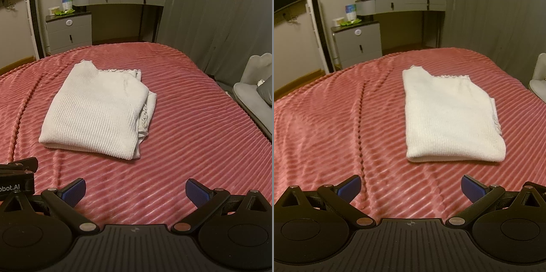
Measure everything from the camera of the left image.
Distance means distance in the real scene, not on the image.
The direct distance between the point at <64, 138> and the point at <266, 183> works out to 46 cm.
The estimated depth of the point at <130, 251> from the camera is 4 cm.
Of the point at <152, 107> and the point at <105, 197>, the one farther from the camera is the point at <152, 107>.
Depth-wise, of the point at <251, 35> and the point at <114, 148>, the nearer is the point at <114, 148>.
